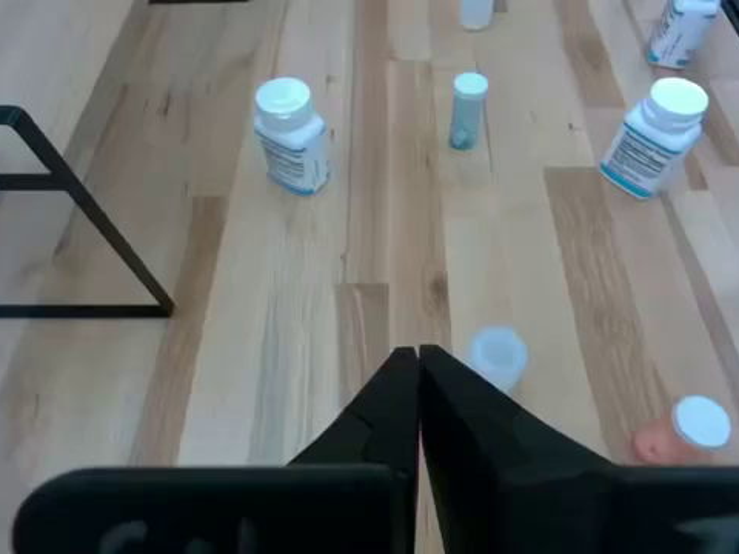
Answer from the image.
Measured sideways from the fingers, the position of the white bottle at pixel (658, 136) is 19.6 centimetres right.
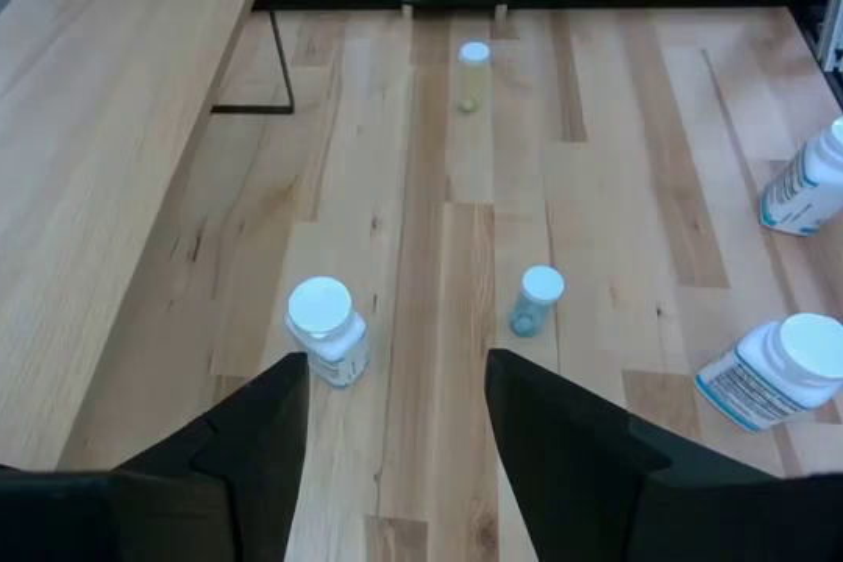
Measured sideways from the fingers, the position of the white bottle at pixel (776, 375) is 23.2 centimetres right.
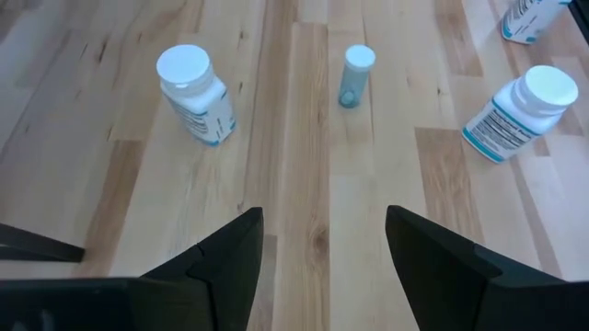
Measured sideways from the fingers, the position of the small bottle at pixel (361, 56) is 4.4 centimetres right.
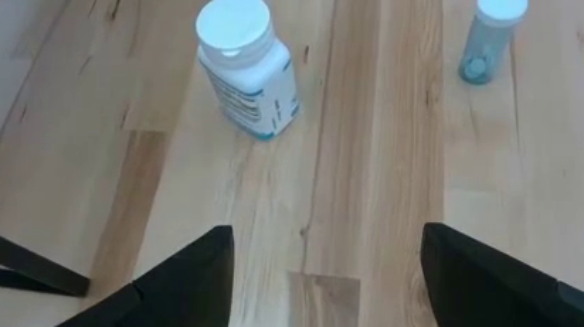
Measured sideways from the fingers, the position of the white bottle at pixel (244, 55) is 3.1 centimetres left.
